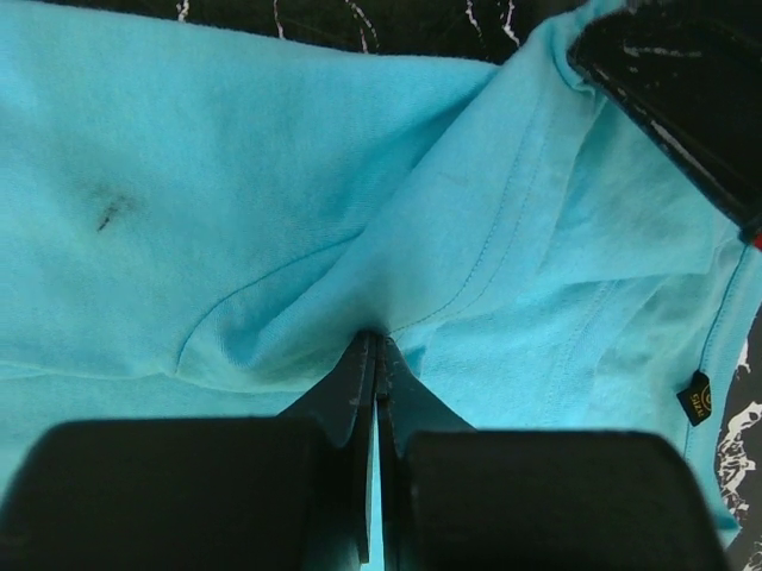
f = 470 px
For the turquoise cloth at pixel (229, 201) to get to the small black size tag at pixel (697, 397), it must be dragged across the image to the right.
Sliding the small black size tag at pixel (697, 397) over to the turquoise cloth at pixel (229, 201) would move it in the image in this vertical direction: up.
Against the small black size tag at pixel (697, 397), in depth from the camera, the turquoise cloth at pixel (229, 201) is closer.
